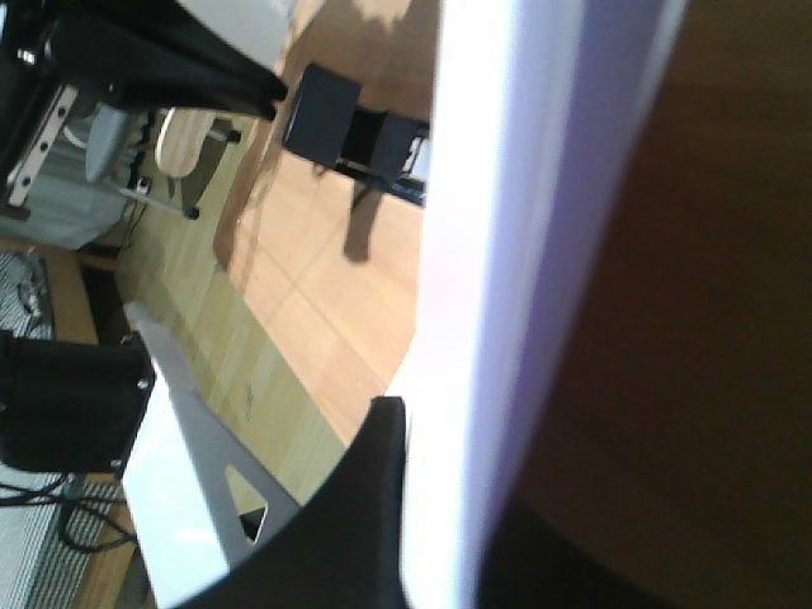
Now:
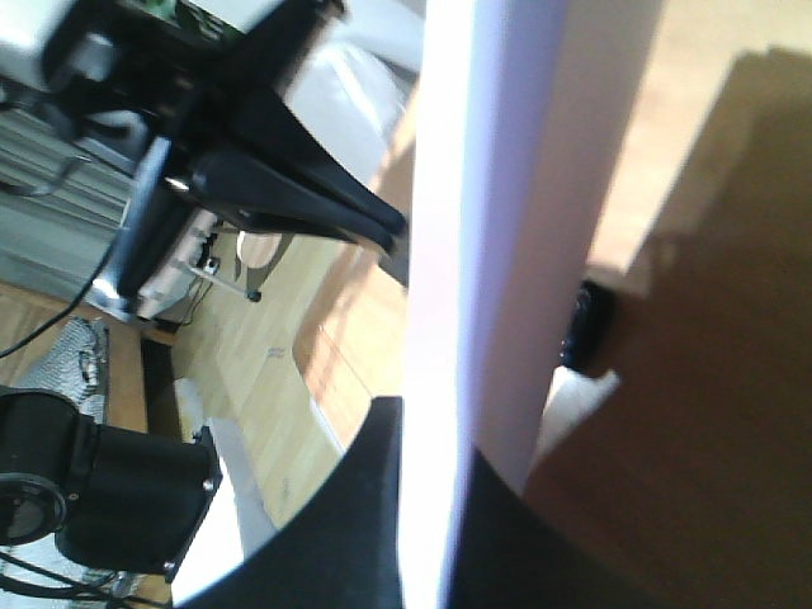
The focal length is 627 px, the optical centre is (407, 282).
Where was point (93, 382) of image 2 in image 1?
[36, 313]
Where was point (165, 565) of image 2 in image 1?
[112, 463]
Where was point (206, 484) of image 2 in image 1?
[140, 383]
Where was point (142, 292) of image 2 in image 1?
[10, 178]
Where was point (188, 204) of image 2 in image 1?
[43, 80]
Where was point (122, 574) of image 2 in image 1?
[71, 477]
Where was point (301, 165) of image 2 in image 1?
[159, 28]
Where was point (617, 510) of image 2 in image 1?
hidden
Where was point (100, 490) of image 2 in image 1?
[33, 401]
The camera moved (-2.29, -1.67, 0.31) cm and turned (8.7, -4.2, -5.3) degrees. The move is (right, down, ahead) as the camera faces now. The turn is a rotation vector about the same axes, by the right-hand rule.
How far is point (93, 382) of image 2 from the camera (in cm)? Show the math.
Match in image 1: (36, 313)
Lens distortion: small
Corrected for the turn = (36, 313) rotated by (-8.7, 4.2, 5.3) degrees = (85, 375)
Disparity in x = 85 - 93 = -8 px, too small to triangulate
Depth by eye: about 211.2 cm
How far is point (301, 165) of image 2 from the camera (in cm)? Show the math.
Match in image 1: (159, 28)
Lens distortion: small
Corrected for the turn = (159, 28) rotated by (-8.7, 4.2, 5.3) degrees = (240, 120)
Disparity in x = 240 - 301 = -61 px
Pixels from centre = 240 - 407 = -167 px
Depth = (focal length * move right - pixels from centre * move ahead) / disparity = (627 * (-2.29) - (-167) * 0.31) / (-61) = (-1435.83 - (-51.77)) / (-61) = -1384.06 / (-61) = 22.7 cm
